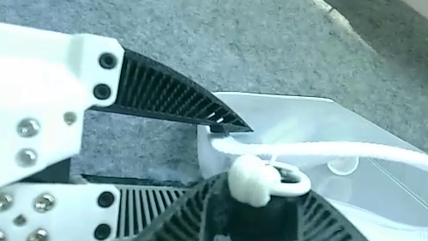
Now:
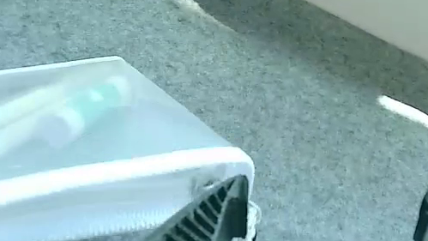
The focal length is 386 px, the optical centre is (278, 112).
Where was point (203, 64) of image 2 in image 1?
[343, 76]
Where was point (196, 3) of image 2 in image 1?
[347, 21]
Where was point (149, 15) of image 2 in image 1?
[307, 25]
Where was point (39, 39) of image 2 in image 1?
[223, 31]
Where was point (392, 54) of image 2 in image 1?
out of view
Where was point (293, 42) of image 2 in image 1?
out of view
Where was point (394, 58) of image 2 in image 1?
out of view
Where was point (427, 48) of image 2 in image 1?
out of view
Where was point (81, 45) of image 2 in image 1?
[252, 41]
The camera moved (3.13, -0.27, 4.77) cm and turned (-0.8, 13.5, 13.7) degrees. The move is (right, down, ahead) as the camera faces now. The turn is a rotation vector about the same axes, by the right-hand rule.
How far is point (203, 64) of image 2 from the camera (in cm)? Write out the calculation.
Same point in image 1: (343, 76)
Lens distortion: small
Without the rotation = (343, 76) rotated by (0.8, -13.5, -13.7) degrees = (241, 67)
Parallax in x = 241 - 203 = 38 px
Pixels from centre = 241 - 278 = -37 px
Depth = (focal length * move right - pixels from centre * move ahead) / parallax = (386 * 3.13 - (-37) * 4.77) / 38 = (1208.18 - (-176.49)) / 38 = 1384.67 / 38 = 36.4 cm
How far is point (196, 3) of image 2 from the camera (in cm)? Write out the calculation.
Same point in image 1: (347, 21)
Lens distortion: small
Without the rotation = (347, 21) rotated by (0.8, -13.5, -13.7) degrees = (232, 13)
Parallax in x = 232 - 196 = 36 px
Pixels from centre = 232 - 278 = -46 px
Depth = (focal length * move right - pixels from centre * move ahead) / parallax = (386 * 3.13 - (-46) * 4.77) / 36 = (1208.18 - (-219.42)) / 36 = 1427.6 / 36 = 39.7 cm
